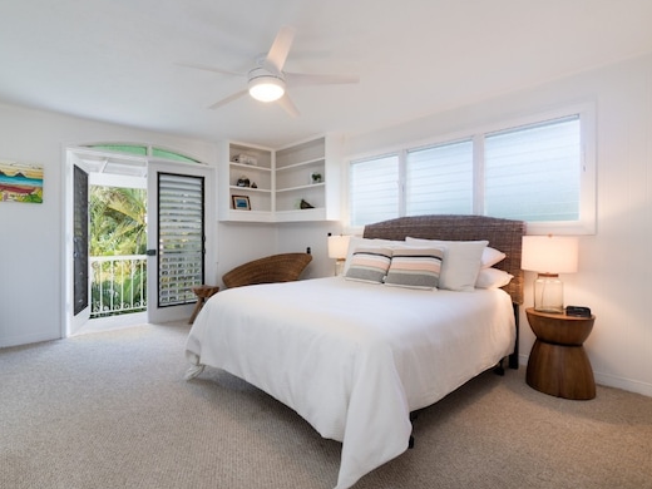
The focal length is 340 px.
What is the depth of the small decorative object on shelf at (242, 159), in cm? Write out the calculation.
Opposite edges: (231, 157), (257, 160)
Actual size ≈ 39.4 cm
Apparent size = √((257 - 231)² + (160 - 157)²) = 26 px
Depth = focal length · actual size / apparent size = 340 · 39.4 / 26 = 515.2 cm
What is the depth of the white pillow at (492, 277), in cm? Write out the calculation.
Opposite edges: (477, 277), (513, 277)
Actual size ≈ 29.7 cm
Apparent size = 513 - 477 = 36 px
Depth = focal length · actual size / apparent size = 340 · 29.7 / 36 = 280.5 cm
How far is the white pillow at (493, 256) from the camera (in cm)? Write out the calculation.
Opposite edges: (481, 256), (506, 256)
Actual size ≈ 20.7 cm
Apparent size = 506 - 481 = 25 px
Depth = focal length · actual size / apparent size = 340 · 20.7 / 25 = 281.5 cm
